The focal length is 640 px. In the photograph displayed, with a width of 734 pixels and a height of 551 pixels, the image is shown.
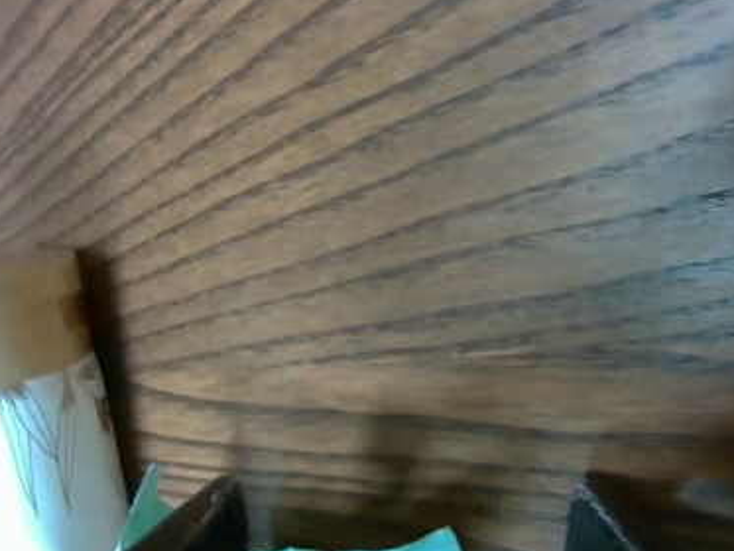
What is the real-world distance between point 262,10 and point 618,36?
2.72 inches

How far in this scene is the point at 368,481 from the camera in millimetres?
125

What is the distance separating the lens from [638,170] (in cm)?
8.5

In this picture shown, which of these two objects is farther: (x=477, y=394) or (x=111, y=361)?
(x=111, y=361)

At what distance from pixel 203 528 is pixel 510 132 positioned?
0.227ft

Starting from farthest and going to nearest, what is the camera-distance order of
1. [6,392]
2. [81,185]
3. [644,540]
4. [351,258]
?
[81,185], [6,392], [351,258], [644,540]

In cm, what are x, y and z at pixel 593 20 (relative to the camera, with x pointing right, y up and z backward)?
(3.1, 3.5, -8.6)

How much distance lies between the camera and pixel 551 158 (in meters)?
0.09

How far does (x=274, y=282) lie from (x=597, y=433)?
0.07m

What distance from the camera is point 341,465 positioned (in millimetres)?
129

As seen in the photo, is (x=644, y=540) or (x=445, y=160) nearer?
(x=644, y=540)

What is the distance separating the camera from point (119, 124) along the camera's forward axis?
15.9 centimetres

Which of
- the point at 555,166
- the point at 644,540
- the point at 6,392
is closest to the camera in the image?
the point at 644,540

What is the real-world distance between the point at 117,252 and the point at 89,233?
0.52 inches

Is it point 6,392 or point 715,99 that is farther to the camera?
point 6,392

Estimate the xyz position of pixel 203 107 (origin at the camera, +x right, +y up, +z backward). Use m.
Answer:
(-0.035, 0.036, -0.138)

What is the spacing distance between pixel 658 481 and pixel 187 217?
0.11 metres

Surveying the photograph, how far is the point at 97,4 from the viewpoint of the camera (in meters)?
0.16

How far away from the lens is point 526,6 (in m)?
0.09

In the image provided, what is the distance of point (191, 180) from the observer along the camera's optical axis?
5.68 inches

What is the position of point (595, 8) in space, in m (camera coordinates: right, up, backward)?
(0.031, 0.036, -0.085)

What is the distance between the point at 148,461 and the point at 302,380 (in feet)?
0.23

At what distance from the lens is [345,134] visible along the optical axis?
11.6 centimetres
